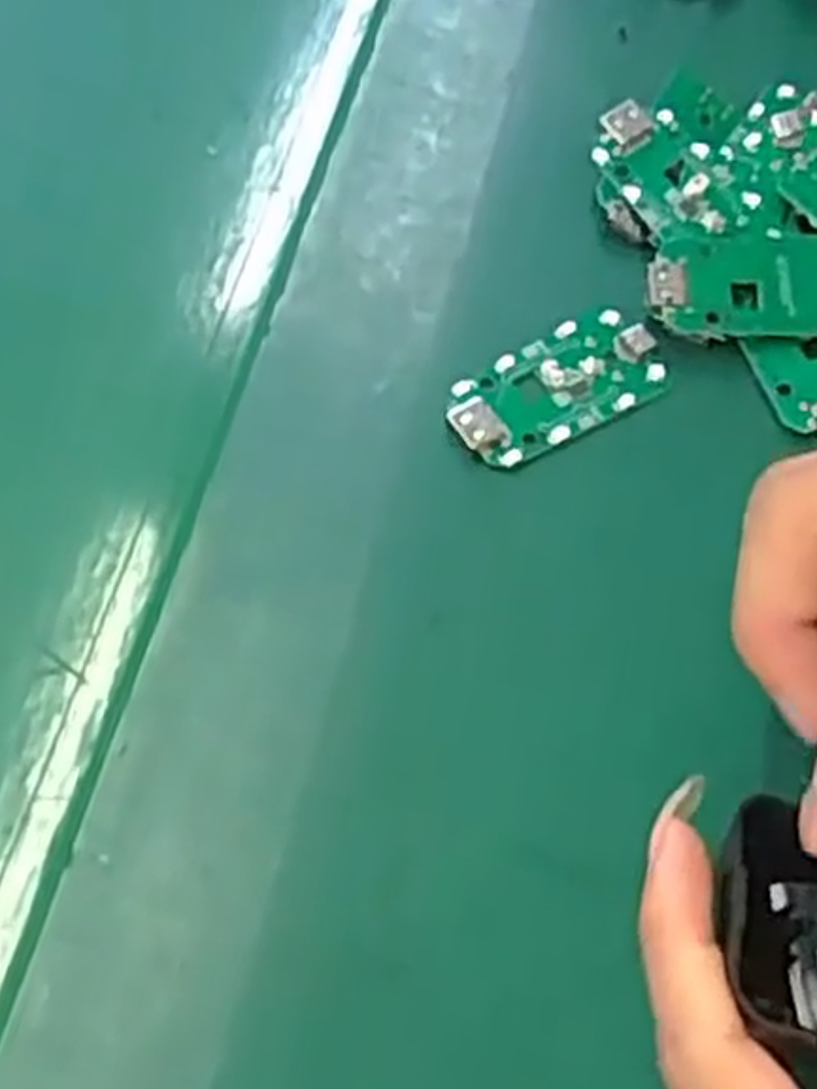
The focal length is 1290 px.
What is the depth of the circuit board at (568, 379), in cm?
35.6
